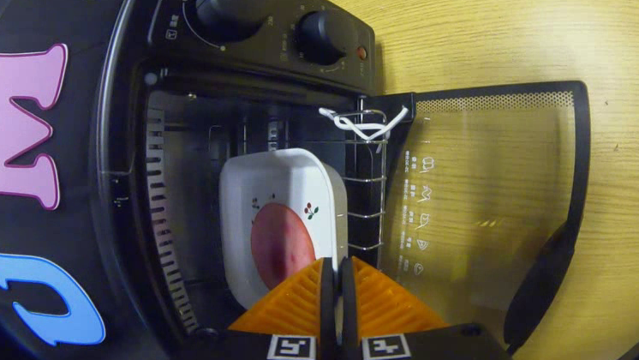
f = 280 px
<question>Checking: how far is the black toaster oven seen at (265, 22) from my camera right now?</question>
<answer>11.9 cm</answer>
<question>Compute the depth of point (575, 195) in camera coordinates.</question>
<answer>12.6 cm</answer>
<question>Nearer to camera: point (290, 47), or point (355, 192)?</question>
<answer>Point (290, 47)</answer>
<question>Could you estimate how far point (196, 15) is from the camera?</question>
<answer>9.4 cm</answer>
<question>Tell me how far into the scene point (420, 97) sits, measured from the camera.</question>
<answer>19.4 cm</answer>
